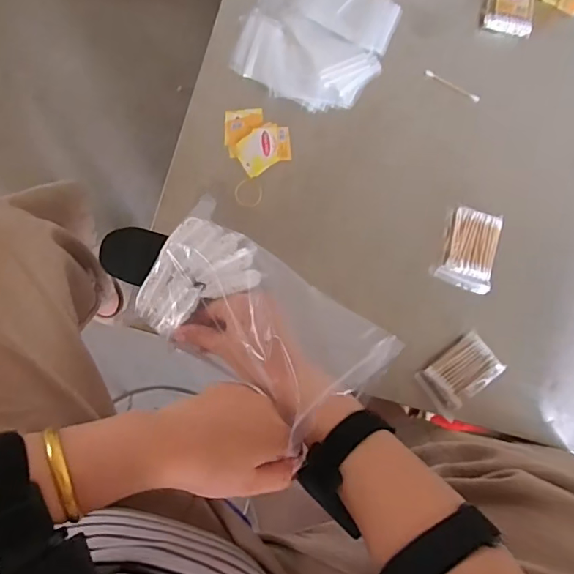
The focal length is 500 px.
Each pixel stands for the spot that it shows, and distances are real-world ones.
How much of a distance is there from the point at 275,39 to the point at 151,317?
346mm

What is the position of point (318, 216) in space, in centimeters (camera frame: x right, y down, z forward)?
(3.6, -8.5, 59.8)

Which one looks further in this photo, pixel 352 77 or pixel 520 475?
pixel 352 77

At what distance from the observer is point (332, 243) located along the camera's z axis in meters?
0.605

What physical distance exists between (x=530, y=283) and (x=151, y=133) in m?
0.730

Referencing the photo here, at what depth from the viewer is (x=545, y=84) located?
26.38 inches

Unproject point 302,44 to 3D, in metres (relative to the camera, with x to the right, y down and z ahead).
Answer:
(0.018, -0.281, 0.562)

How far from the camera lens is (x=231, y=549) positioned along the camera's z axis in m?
0.422

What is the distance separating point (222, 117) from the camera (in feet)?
1.834

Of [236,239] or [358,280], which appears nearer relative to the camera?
[236,239]

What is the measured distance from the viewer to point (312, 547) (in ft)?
1.575

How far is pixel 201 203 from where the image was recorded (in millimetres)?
539

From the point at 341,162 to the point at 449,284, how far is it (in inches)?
7.37

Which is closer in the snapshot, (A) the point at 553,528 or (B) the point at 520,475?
(A) the point at 553,528

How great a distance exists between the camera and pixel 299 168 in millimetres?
583

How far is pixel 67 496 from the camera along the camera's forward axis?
12.28 inches

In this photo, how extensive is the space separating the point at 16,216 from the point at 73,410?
21.5cm

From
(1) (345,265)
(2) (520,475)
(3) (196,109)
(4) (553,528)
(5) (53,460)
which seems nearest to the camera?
(5) (53,460)

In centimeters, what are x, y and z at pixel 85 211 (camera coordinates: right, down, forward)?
(-33.0, -12.3, 78.1)

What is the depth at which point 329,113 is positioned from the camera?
0.584m

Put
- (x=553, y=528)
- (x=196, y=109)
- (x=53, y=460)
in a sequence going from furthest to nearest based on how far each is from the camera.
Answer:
(x=196, y=109)
(x=553, y=528)
(x=53, y=460)

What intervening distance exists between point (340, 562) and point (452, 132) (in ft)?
1.530

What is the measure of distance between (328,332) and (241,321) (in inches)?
2.98
